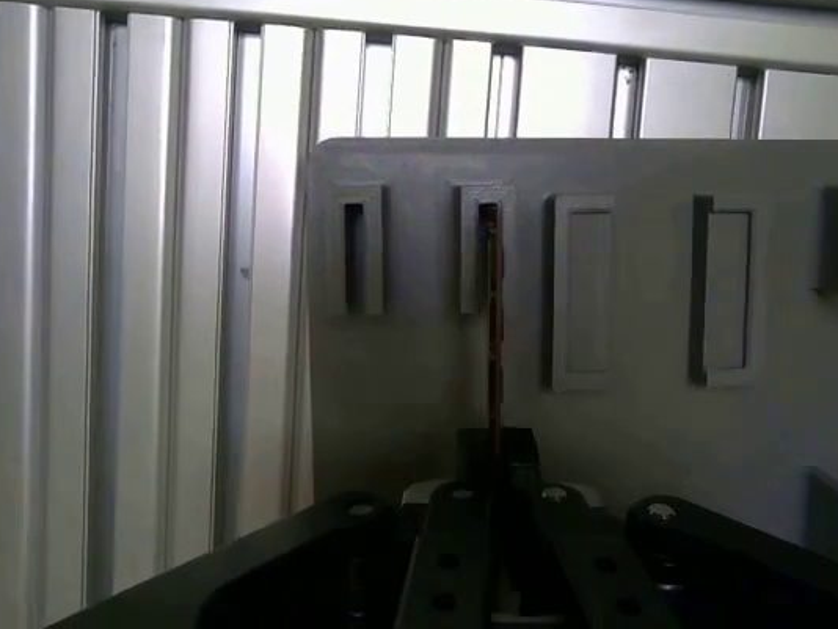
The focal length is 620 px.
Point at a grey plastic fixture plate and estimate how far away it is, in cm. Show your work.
Location: (655, 385)
Edges: (623, 509), (625, 142)
Size in the image = √((625 − 623)² + (509 − 142)²) = 367 px
Physical size ≈ 11.7 cm
Distance = focal length × physical size / size in the image = 620 × 11.7 / 367 = 19.8 cm
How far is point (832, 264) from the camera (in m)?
0.189
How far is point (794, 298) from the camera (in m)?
0.195
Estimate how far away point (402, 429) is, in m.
0.192
